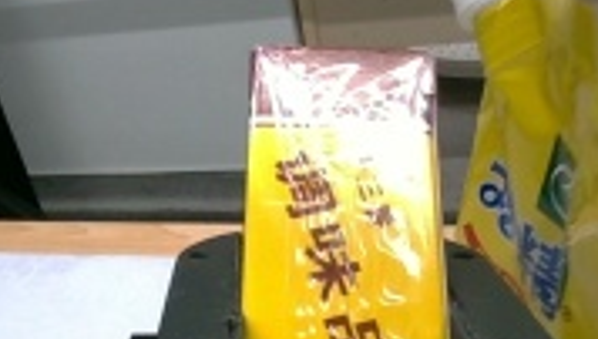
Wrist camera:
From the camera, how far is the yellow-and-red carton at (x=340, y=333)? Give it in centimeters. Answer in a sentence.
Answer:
Relative to the camera, the yellow-and-red carton at (x=340, y=333) sits at a depth of 8.8 cm.
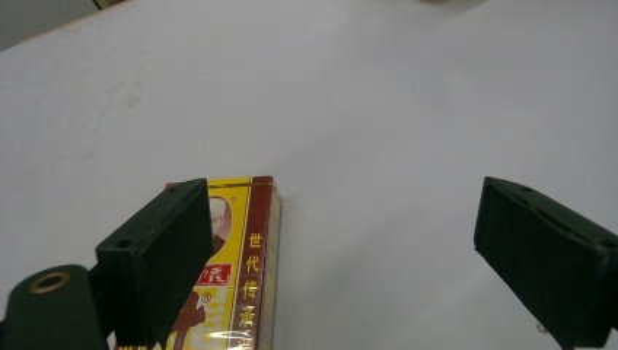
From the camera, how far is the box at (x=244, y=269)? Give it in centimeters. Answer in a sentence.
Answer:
Relative to the camera, the box at (x=244, y=269) sits at a depth of 13.6 cm.
